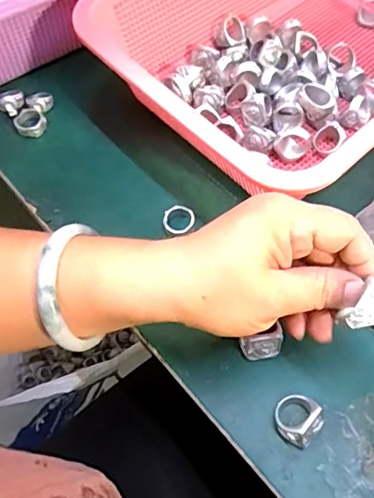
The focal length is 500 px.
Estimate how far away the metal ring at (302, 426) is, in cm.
28.6
